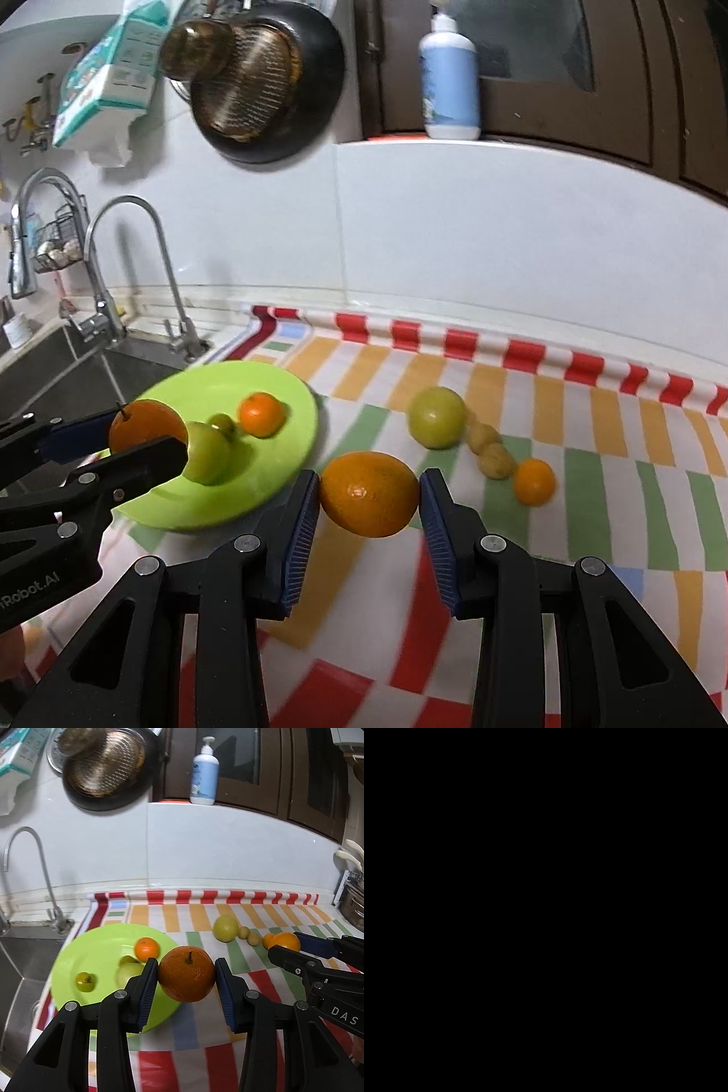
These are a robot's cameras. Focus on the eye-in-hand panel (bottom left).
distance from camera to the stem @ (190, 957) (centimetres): 10
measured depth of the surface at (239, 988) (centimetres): 8
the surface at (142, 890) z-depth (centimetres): 41
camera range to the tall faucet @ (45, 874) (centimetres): 27
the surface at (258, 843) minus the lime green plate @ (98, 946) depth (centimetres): 11
